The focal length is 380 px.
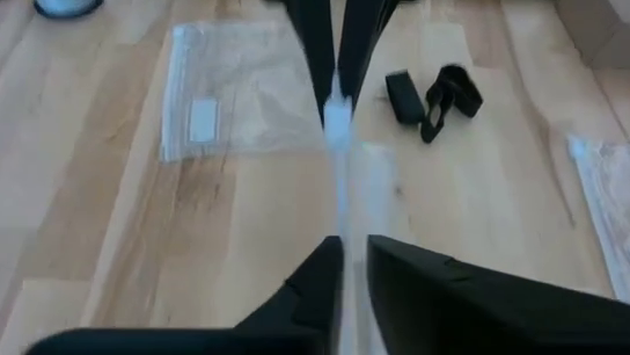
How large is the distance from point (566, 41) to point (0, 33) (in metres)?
0.581

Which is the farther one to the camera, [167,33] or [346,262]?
[167,33]

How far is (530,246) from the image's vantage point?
28.3cm

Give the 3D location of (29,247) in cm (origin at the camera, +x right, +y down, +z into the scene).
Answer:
(-19.8, 4.9, 25.8)

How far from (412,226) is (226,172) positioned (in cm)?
15.1

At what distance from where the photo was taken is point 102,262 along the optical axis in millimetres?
255

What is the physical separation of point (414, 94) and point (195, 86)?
0.197m

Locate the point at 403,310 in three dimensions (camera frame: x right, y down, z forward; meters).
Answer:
(0.017, 0.025, 0.070)

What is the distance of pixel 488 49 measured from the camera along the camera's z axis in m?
0.394

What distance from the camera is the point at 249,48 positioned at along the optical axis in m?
0.370

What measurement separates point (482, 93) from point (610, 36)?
0.452 feet

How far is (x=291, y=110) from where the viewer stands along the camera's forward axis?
0.333m

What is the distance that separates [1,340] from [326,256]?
25.3cm

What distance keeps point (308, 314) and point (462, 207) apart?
10.31 inches

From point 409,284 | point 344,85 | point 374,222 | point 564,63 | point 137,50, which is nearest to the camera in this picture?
point 409,284

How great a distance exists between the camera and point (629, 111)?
360mm

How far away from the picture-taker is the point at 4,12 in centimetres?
37.5

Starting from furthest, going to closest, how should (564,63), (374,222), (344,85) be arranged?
(564,63), (374,222), (344,85)

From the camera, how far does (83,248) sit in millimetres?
260

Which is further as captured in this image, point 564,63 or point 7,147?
point 564,63

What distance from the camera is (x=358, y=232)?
0.916 feet

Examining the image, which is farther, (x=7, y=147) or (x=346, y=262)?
(x=7, y=147)

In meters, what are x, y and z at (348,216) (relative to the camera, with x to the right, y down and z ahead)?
(0.025, 0.030, 0.286)
